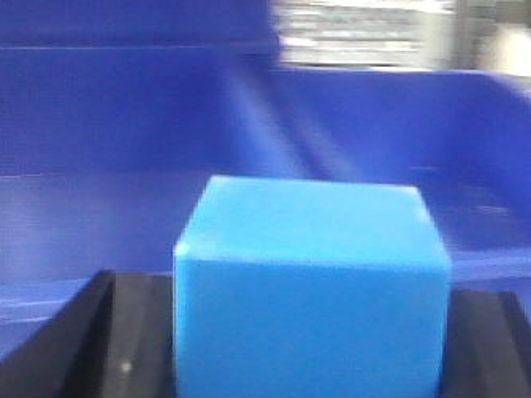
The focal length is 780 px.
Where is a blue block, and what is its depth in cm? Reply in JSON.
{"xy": [309, 316], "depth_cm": 9.9}
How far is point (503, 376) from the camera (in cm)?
9.4
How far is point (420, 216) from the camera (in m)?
0.111
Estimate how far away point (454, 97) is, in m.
1.008
